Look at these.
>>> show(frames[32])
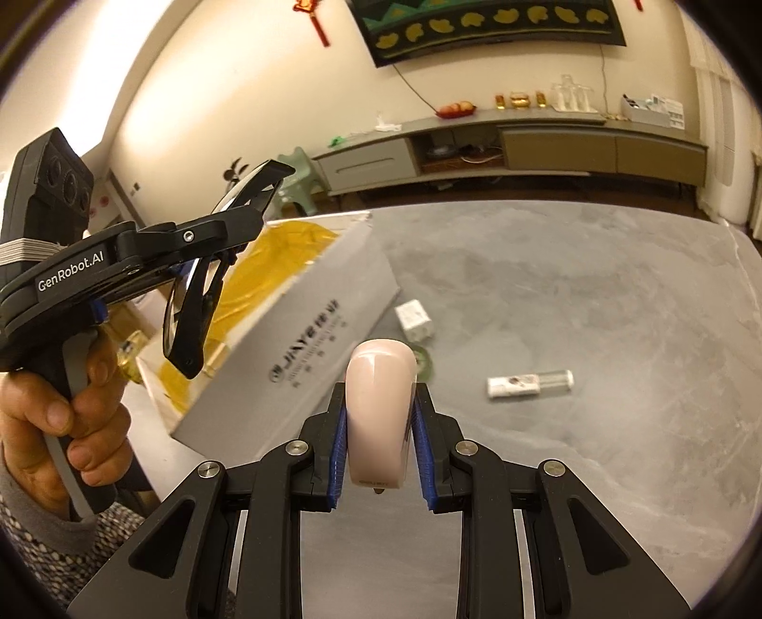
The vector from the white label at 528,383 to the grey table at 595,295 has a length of 15 cm.
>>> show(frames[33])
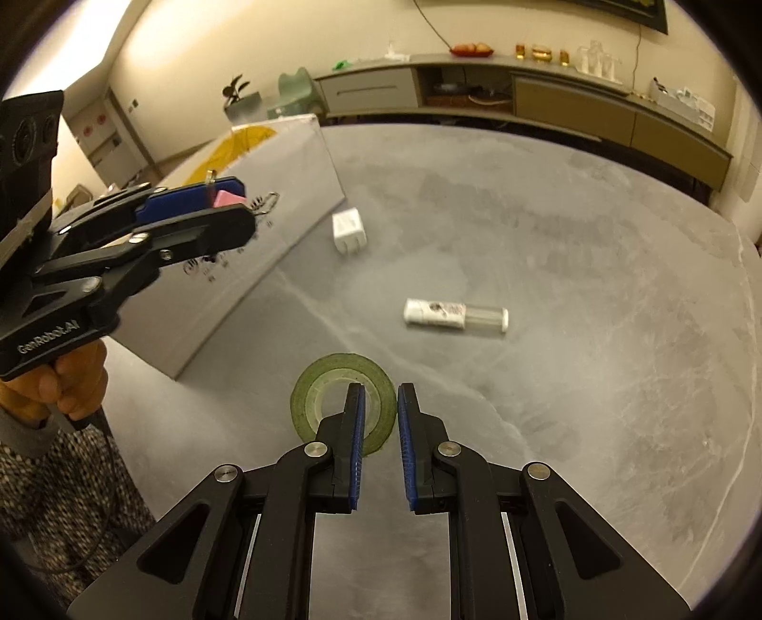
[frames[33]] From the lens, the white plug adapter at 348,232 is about 28 cm away.
